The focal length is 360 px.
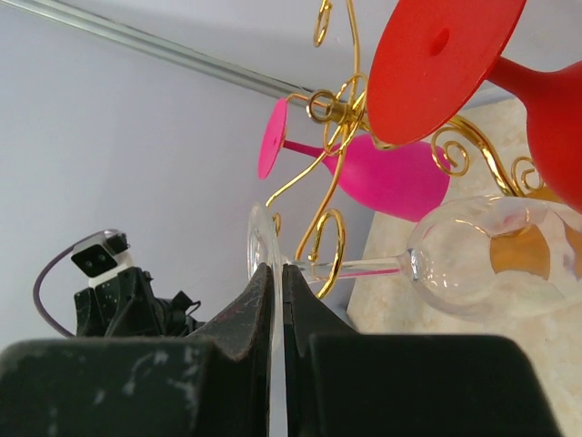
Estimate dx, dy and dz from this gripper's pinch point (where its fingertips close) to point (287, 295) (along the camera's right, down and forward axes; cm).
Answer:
(0.3, 0.2, -4.3)

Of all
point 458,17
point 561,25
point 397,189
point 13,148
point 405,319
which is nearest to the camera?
point 458,17

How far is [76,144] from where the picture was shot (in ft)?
2.299

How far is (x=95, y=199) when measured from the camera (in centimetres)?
72.3

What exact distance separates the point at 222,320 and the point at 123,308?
0.351m

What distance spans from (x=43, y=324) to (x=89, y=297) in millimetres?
451

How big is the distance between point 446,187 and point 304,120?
527 millimetres

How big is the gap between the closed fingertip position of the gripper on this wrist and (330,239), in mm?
721

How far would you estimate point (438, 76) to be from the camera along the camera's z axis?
0.114 metres

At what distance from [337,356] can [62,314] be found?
2.857ft

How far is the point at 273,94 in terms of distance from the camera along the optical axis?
771 millimetres

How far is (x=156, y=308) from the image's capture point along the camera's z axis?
0.431 m

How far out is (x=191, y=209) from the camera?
2.542ft

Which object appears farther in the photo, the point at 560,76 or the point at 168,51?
the point at 168,51

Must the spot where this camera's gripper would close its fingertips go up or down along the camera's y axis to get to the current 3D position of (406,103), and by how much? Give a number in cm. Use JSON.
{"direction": "up", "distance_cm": 6.3}

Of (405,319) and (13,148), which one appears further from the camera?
(13,148)

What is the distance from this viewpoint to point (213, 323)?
85 mm

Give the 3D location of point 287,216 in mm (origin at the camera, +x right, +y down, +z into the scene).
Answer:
(-7, -12, 832)

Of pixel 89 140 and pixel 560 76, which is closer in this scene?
pixel 560 76

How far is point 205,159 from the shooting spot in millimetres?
767

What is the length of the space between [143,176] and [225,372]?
2.532 feet

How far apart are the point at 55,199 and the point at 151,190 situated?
0.183 meters

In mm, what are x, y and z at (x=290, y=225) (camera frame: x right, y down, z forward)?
(-1, 9, 837)

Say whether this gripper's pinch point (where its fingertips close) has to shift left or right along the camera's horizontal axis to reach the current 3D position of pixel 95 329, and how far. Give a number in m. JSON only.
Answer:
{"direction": "left", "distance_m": 0.212}

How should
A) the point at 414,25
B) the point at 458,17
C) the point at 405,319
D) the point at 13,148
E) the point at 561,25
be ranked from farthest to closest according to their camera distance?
the point at 13,148
the point at 405,319
the point at 561,25
the point at 414,25
the point at 458,17

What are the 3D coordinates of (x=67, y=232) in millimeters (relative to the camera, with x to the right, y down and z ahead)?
(-455, 23, 719)

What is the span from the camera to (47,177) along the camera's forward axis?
0.697 meters
